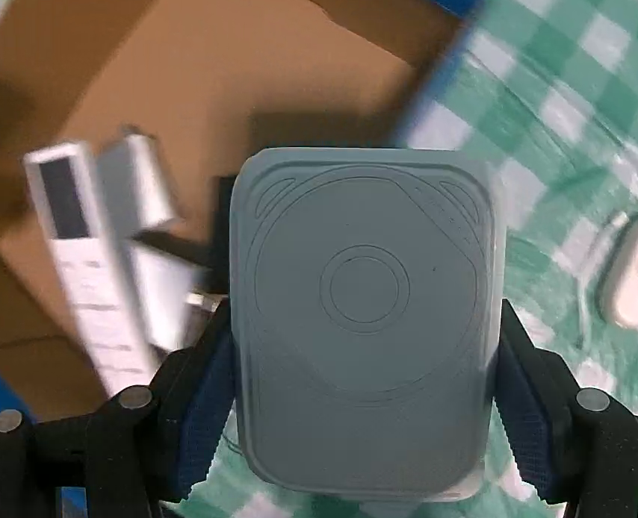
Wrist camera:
Under 4.2 cm from the camera, the spot at <524, 439>? (Y/N)
N.
what is the distance from camera to the spot at <169, 210> minus the distance to the spot at <400, 488>
In cm, please. Round it.
16
What's the range from the camera to the spot at <6, 130>? In cm, please. Round it.
24
